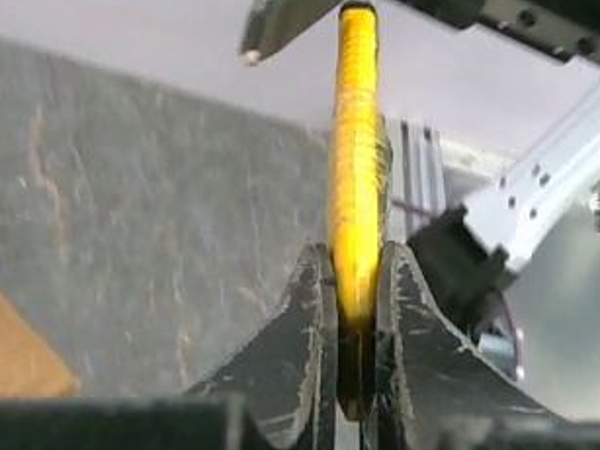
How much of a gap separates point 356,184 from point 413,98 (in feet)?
2.510

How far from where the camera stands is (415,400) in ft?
0.250

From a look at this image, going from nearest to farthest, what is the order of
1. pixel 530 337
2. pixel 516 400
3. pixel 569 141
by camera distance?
pixel 516 400
pixel 569 141
pixel 530 337

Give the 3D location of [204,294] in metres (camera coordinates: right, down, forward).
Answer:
(-0.079, 0.057, 0.666)

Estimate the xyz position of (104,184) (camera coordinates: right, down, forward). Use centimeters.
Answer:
(-17.5, -3.7, 71.1)

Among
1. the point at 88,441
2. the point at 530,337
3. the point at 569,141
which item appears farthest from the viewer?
the point at 530,337

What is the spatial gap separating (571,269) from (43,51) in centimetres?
61.0

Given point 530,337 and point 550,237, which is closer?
point 530,337

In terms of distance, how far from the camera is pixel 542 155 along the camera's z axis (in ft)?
1.839

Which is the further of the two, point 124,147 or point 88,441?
point 124,147

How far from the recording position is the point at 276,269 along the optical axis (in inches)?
27.84

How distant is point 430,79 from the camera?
2.844 ft

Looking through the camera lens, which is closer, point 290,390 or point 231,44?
point 290,390

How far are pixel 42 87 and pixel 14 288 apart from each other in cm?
24.2

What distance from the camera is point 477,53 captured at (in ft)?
2.743

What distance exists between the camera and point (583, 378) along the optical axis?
2.390 feet

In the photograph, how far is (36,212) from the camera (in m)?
0.670

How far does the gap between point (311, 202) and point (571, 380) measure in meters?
0.305

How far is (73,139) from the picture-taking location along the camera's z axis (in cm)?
73.6

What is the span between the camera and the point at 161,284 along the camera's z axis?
659 millimetres

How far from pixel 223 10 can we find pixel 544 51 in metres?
0.615

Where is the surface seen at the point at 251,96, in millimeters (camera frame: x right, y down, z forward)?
(-53, -143, 852)

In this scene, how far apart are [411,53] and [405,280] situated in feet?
2.475
